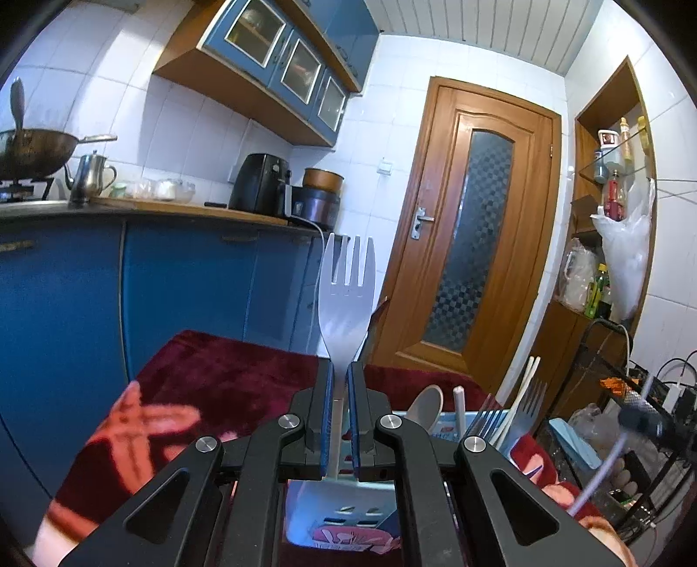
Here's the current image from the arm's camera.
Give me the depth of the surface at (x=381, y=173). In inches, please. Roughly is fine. 56 inches
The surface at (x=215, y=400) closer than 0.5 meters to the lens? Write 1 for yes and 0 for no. 1
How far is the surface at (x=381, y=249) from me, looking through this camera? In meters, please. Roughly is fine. 1.49 meters
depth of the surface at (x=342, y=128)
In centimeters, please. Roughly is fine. 143 centimeters
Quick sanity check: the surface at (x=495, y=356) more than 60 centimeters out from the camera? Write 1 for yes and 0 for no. 1
